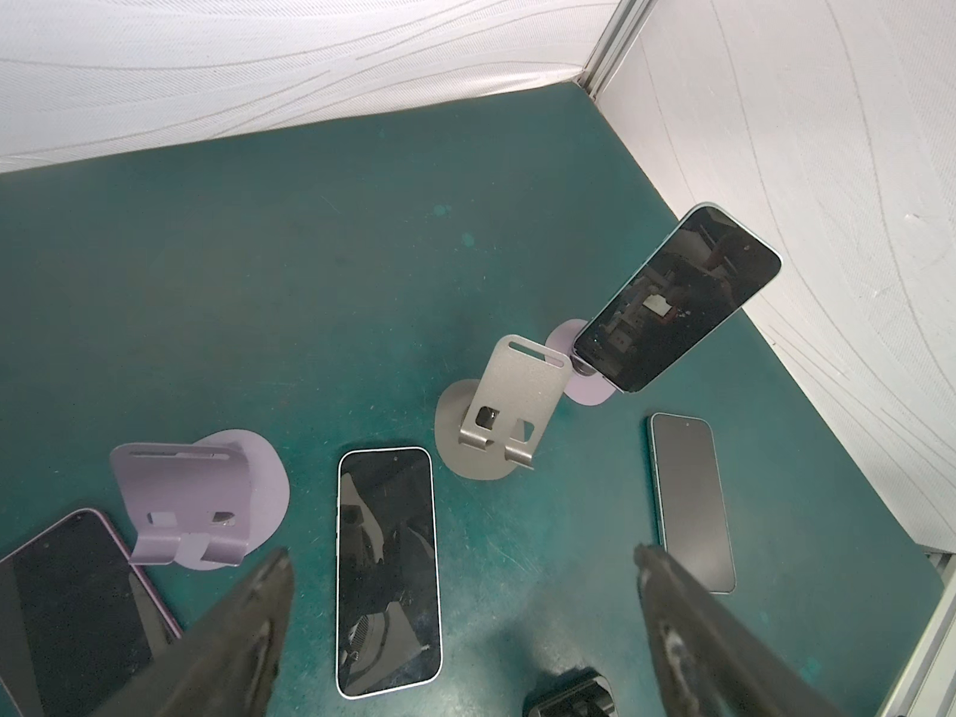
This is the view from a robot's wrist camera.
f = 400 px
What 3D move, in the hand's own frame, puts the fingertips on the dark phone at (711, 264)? 17.1 centimeters right / 1.0 centimeters up / 20.8 centimeters forward
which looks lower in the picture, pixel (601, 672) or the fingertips pixel (601, 672)
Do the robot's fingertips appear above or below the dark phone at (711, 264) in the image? below
